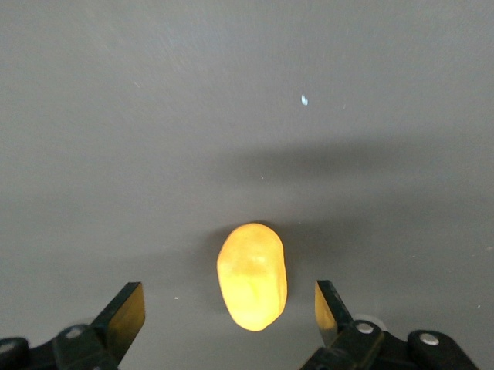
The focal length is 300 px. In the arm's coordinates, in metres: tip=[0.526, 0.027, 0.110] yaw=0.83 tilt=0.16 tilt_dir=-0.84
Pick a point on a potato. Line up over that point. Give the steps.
Potato: pixel (252, 276)
Spot straight below the gripper: (238, 239)
Gap right in the picture ≈ 0.011 m
Gap up in the picture ≈ -0.024 m
Picture right, in the arm's axes = (cos(yaw), sin(yaw)) = (cos(0.83), sin(0.83)) = (0.675, 0.738)
Picture up, in the arm's axes = (-sin(yaw), cos(yaw)) = (-0.738, 0.675)
Move = gap right × picture right + gap up × picture up = 0.011 × (0.675, 0.738) + (-0.024) × (-0.738, 0.675) = (0.025, -0.008) m
New position = tip + move = (0.526, 0.027) + (0.025, -0.008) = (0.551, 0.019) m
Distance to move = √(0.025² + (-0.008)²) = 0.026 m
Already lined up (within 0.02 m)? 0.026 ≥ 0.02, so no
